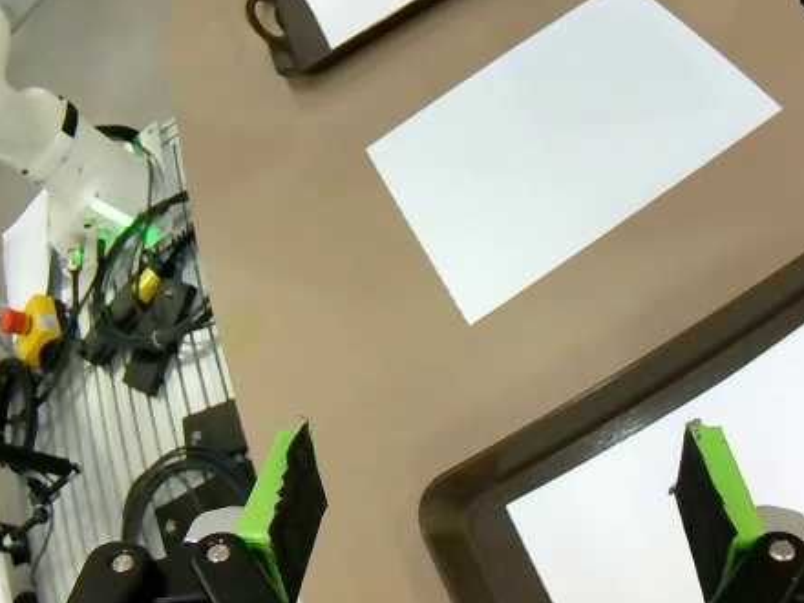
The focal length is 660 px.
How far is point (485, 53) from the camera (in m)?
0.597
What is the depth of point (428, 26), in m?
0.638
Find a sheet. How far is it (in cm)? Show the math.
Position in the image: (596, 116)
Edges: (418, 236), (703, 42)
Span in the image = sqrt((703 - 418)**2 + (236 - 42)**2) = 345 px
Physical span ~ 29.3 cm
Depth = focal length * physical span / span in the image = 660 * 29.3 / 345 = 56.1 cm
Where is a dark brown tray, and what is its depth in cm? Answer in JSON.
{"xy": [479, 554], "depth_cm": 40.0}
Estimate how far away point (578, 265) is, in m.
0.477
